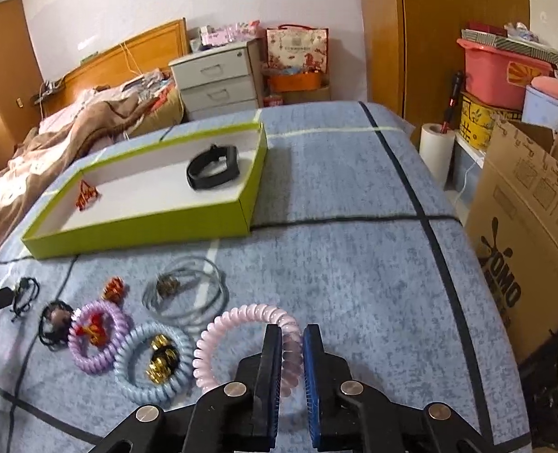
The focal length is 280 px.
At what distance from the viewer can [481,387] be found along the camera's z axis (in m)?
0.096

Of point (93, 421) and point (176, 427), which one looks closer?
point (176, 427)

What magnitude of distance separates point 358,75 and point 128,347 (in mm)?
1837

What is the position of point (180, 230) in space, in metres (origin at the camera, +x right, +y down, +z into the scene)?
(-0.073, 0.001, 0.202)

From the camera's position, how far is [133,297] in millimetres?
179

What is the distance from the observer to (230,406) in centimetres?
6.1

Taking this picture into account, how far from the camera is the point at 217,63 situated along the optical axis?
3.818ft

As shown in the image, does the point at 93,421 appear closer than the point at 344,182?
Yes

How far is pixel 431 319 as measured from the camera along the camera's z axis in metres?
0.132

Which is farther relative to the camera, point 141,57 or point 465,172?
point 141,57

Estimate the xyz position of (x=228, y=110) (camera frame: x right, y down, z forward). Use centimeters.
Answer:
(-25.8, -59.2, 134.6)

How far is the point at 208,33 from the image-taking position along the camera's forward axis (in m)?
1.396

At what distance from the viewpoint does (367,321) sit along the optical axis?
0.139m

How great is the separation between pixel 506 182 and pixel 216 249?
0.592m

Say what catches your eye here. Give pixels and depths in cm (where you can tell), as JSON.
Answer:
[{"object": "small black hair tie", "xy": [54, 324]}, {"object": "pink spiral hair tie", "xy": [236, 336]}, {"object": "grey cord necklace", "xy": [186, 293]}, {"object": "purple spiral tie", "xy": [100, 336]}, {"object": "blue spiral tie", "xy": [153, 368]}, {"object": "red charm", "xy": [114, 289], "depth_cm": 18.0}]

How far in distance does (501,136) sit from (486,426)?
0.602 metres

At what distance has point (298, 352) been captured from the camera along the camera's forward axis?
0.109m

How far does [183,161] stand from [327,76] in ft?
4.910
